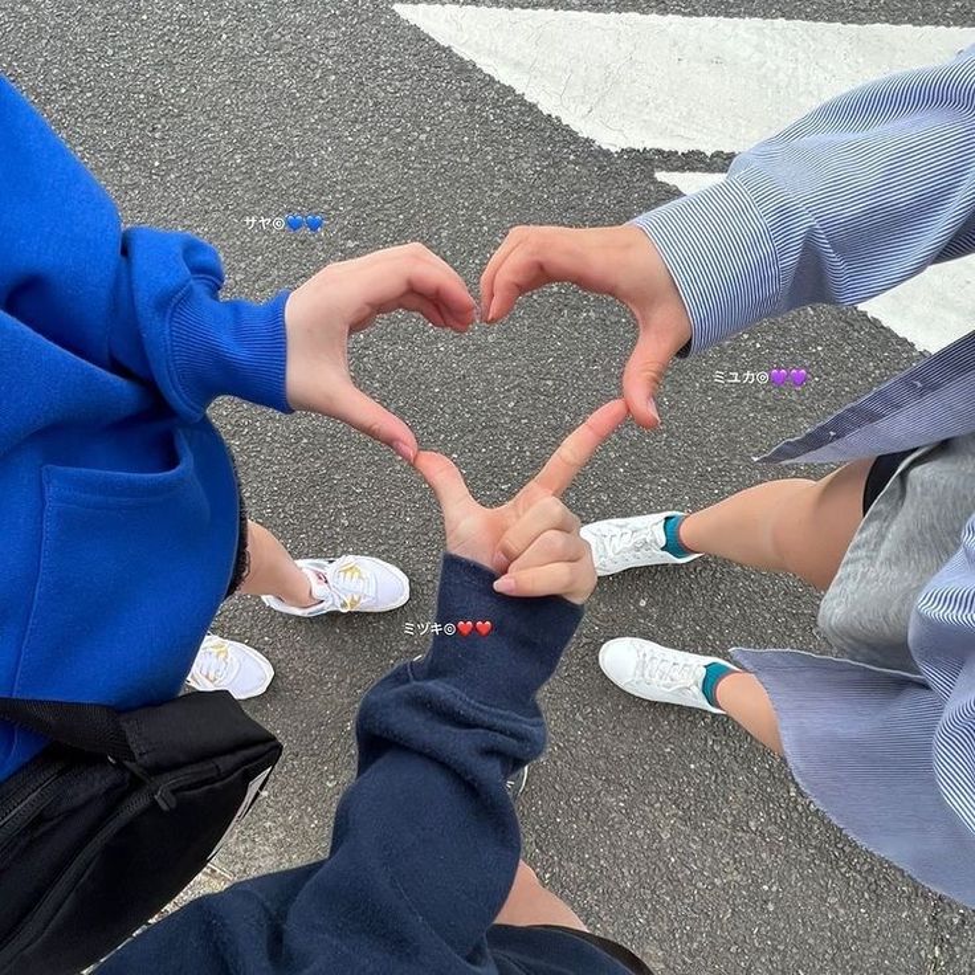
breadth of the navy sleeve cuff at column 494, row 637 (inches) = 3.7
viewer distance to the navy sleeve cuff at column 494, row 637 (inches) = 34.8
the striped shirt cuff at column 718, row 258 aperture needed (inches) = 4.2
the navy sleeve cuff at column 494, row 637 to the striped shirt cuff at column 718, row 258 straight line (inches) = 12.3
